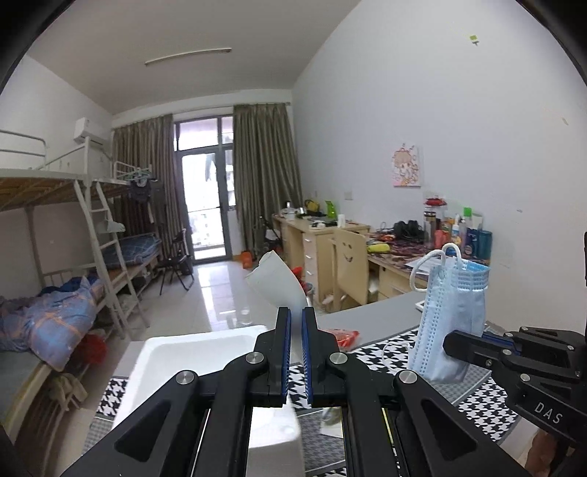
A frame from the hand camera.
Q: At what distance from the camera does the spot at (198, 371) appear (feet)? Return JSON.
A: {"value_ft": 0.9}
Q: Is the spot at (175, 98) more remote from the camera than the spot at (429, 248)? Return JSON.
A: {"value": true}
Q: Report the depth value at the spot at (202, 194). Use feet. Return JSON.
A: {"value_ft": 12.0}
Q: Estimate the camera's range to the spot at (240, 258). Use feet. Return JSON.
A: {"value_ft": 12.7}
